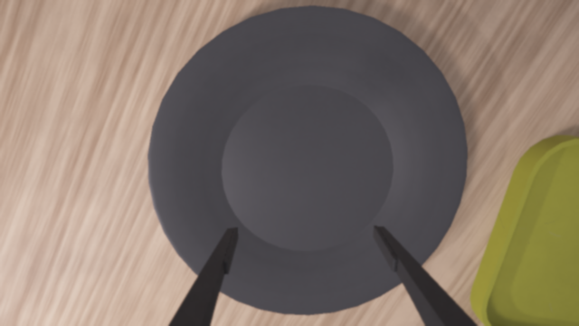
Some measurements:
<question>Tell me the distance between the camera and the plate at pixel <308, 157>. Report lengths in cm. Answer in JSON.</question>
<answer>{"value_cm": 23.9}</answer>
<question>From the plate at pixel <308, 157>, how far is the spot at <355, 244>? Report lengths in cm. Answer in JSON.</question>
<answer>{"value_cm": 8.0}</answer>
<question>Camera distance of the spot at <355, 244>? Report lengths in cm. Answer in JSON.</question>
<answer>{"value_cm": 25.6}</answer>
<question>Is the spot at <555, 54> in excess of 50cm from the lens? Answer in JSON.</question>
<answer>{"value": false}</answer>
<question>Let me check the distance from the spot at <312, 102> to the spot at <555, 54>. Report lengths in cm. Answer in JSON.</question>
<answer>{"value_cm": 17.6}</answer>
<question>Work out how far the spot at <389, 142> is from the camera's viewpoint. Report lengths in cm. Answer in JSON.</question>
<answer>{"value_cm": 23.9}</answer>
